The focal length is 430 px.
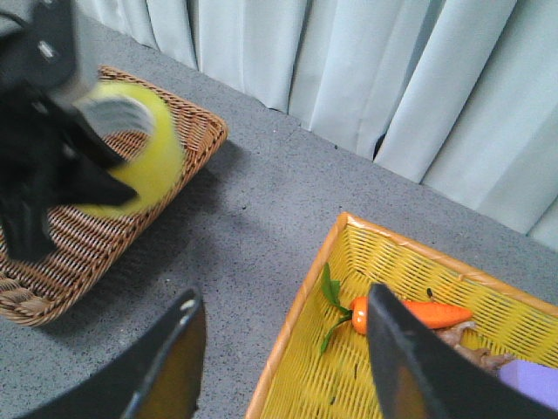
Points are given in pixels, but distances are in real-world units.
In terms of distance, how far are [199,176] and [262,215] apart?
0.355 ft

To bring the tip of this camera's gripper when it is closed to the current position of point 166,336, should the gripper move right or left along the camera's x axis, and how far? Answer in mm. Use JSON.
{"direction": "left", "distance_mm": 24}

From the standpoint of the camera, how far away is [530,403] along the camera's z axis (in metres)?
0.063

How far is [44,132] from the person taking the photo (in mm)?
250

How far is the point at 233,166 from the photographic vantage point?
0.622 meters

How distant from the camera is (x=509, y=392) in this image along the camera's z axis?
0.067m

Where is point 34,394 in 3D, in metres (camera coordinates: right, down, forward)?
(-0.240, 0.188, 0.417)

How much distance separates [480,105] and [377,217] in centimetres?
19.3

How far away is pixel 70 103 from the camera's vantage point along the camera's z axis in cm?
23.9

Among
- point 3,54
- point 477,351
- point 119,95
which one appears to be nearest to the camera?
point 3,54

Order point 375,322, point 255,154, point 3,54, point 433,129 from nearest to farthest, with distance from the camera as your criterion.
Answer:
point 375,322 → point 3,54 → point 433,129 → point 255,154

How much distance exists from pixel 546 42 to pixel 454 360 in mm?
486

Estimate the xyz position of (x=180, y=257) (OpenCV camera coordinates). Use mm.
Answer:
(-124, 70, 523)

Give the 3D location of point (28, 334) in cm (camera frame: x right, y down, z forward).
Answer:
(-26.4, 14.0, 44.8)

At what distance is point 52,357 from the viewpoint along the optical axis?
0.439 metres

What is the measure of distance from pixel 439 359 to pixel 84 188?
0.879 ft

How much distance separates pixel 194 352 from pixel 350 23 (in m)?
0.483

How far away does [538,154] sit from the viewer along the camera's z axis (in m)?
0.509

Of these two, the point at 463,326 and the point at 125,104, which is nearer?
the point at 125,104

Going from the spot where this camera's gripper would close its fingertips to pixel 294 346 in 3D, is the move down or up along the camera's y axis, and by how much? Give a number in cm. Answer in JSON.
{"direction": "down", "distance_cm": 11.2}

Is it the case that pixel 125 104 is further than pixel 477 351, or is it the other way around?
pixel 477 351

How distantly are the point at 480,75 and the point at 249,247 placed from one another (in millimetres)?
353

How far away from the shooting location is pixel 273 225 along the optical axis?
1.864 feet

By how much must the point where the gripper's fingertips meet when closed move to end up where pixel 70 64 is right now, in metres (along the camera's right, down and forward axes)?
(-0.108, -0.101, 0.101)

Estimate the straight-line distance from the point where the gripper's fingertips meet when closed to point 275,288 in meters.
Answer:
0.402

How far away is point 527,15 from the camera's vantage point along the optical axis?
0.452 m

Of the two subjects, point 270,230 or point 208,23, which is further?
point 208,23
